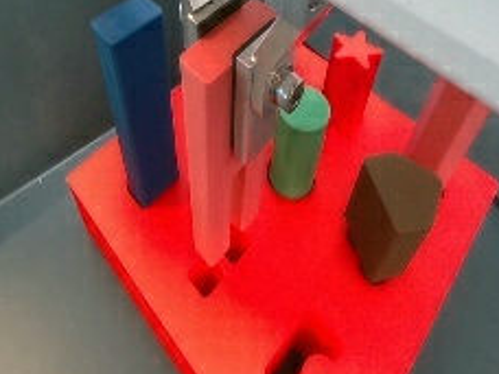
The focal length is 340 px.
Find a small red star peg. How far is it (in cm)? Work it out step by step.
Pixel: (355, 62)
Edge pixels: (328, 75), (373, 85)
Size in the image = √((373 − 328)² + (85 − 75)²) = 46 px
Actual size ≈ 3.4 cm
Depth = focal length × actual size / size in the image = 340 × 3.4 / 46 = 25.1 cm
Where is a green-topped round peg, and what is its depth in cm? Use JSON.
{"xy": [300, 134], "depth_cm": 20.7}
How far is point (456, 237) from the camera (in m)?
0.229
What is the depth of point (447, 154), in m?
0.215
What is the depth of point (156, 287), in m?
0.212
